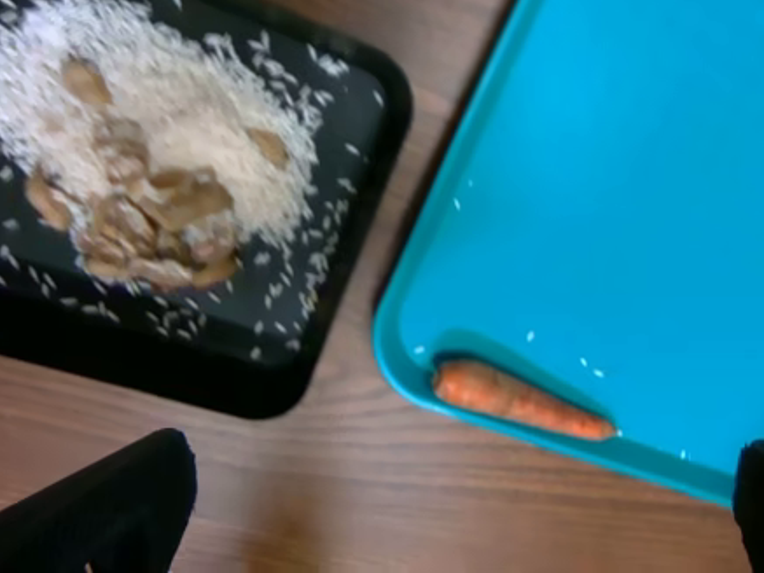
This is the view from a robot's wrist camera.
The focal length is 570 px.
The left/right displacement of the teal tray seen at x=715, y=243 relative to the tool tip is 5.7 inches right.
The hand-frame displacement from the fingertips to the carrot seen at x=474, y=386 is 0.2 inches right, 5.0 inches down and 7.0 inches forward.
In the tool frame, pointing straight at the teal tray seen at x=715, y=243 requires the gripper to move down.
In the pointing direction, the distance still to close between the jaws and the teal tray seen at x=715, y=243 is 9.1 inches.
